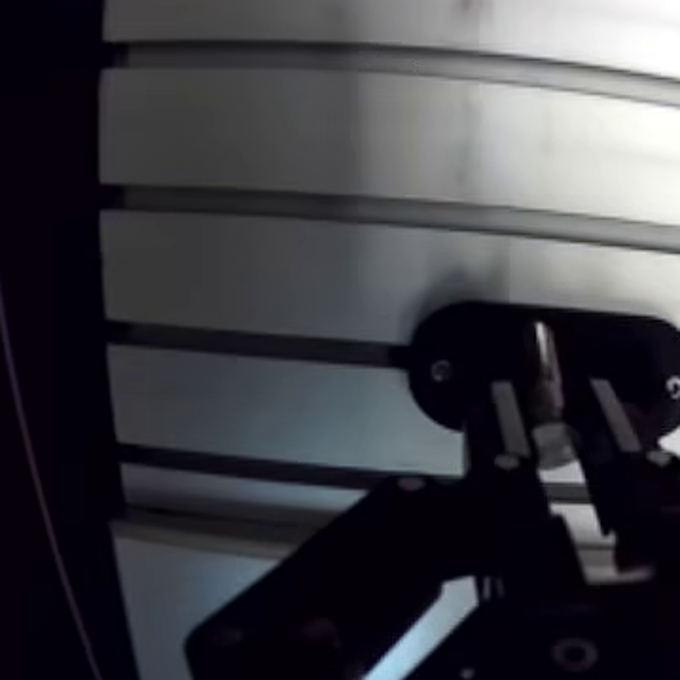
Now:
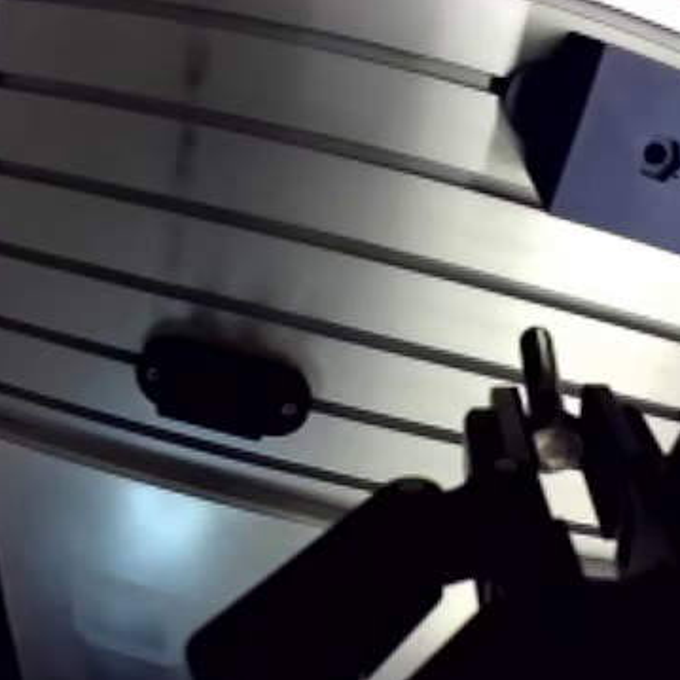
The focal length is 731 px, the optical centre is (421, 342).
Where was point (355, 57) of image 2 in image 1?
out of view
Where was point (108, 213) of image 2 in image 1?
[345, 99]
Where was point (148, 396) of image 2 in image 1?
[433, 418]
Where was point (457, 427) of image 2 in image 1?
out of view
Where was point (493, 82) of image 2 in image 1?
out of view
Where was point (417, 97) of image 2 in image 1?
out of view
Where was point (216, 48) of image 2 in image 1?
out of view
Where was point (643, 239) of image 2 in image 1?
out of view
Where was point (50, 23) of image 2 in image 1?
out of view
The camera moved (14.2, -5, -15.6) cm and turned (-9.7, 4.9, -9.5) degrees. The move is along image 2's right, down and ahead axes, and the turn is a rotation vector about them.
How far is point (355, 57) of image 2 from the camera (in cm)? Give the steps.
In image 1: out of view, so can't triangulate
Estimated depth ~ 32.6 cm
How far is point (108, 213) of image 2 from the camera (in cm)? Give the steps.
In image 1: (345, 99)
Lens distortion: too large to triangulate
Estimated depth ~ 36.3 cm
